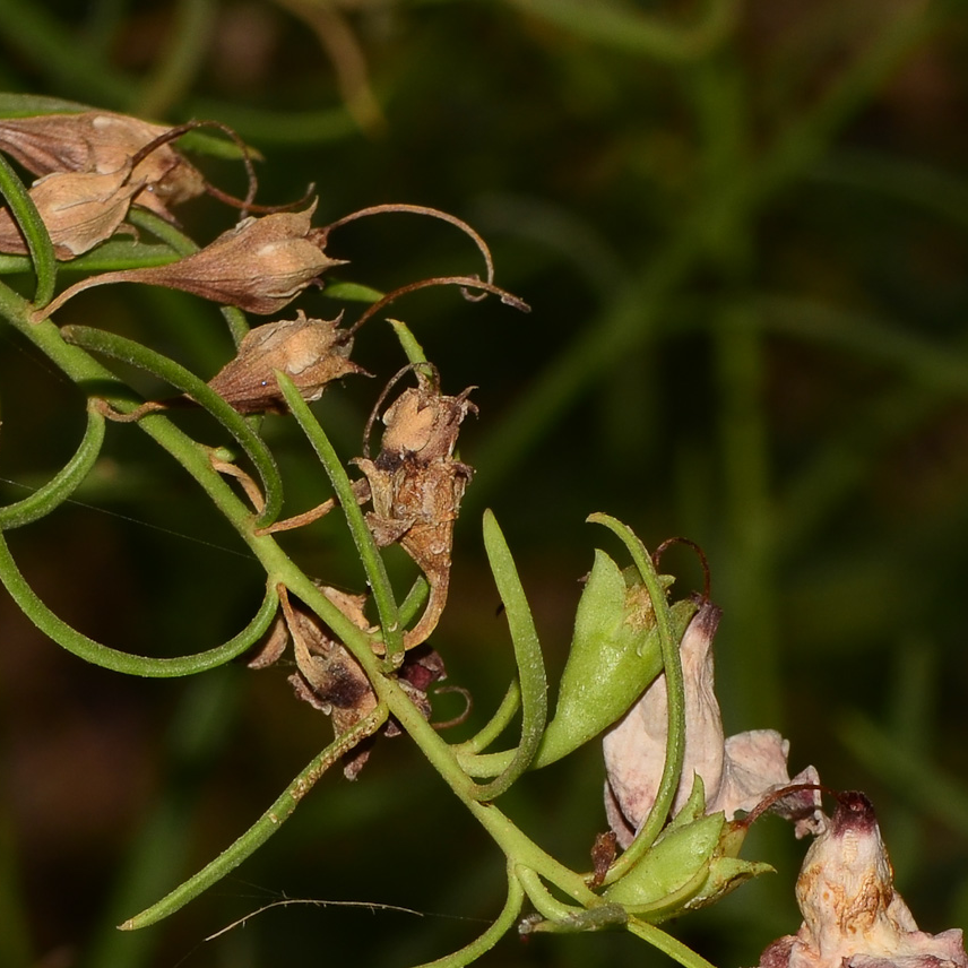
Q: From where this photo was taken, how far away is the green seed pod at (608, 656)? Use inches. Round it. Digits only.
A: 6
